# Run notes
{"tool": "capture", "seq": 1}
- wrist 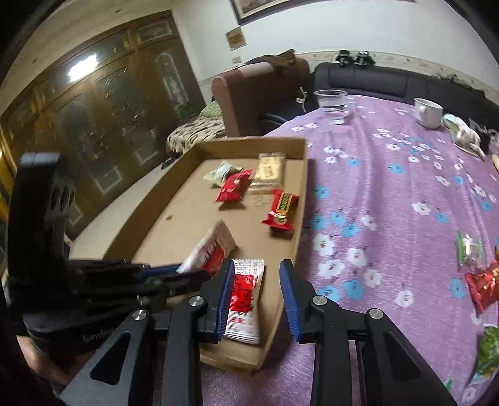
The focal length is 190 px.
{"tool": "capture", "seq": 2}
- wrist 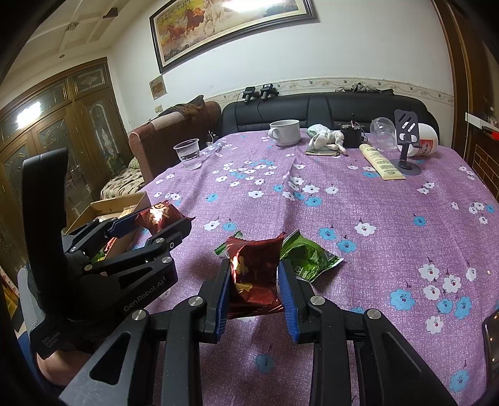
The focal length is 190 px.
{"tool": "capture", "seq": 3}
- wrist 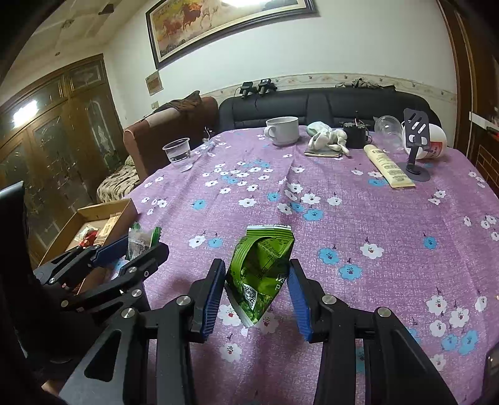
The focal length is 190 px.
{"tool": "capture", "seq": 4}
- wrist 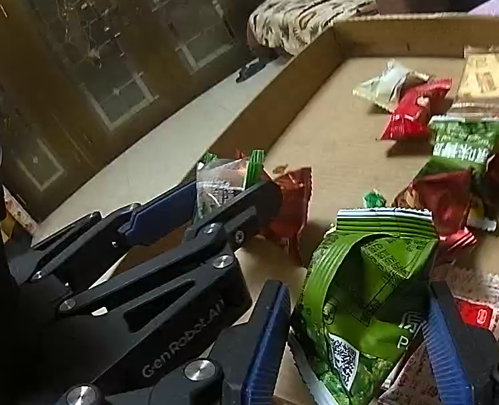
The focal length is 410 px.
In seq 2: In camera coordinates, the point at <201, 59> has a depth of 1.50m.
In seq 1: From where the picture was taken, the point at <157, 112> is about 2.53m away.
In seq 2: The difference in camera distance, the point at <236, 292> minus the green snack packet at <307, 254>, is -0.07m.
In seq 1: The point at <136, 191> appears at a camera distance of 2.38m.
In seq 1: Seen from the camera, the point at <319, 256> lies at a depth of 0.17m.
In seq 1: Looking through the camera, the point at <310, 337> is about 0.06m away.
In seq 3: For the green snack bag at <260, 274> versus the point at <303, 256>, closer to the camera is the green snack bag at <260, 274>.
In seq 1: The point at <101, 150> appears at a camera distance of 2.09m.
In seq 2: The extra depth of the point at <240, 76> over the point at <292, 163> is 1.12m.
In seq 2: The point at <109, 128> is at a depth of 2.32m.
